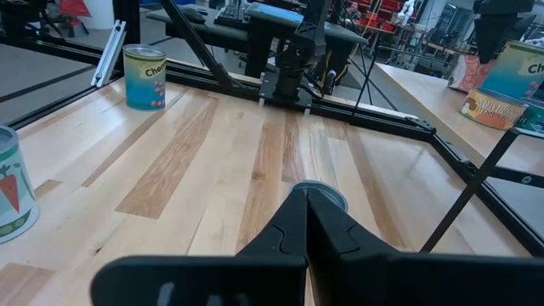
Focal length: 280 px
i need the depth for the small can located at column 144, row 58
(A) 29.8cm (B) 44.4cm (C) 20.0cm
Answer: B
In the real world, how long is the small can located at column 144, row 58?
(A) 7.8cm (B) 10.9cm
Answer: B
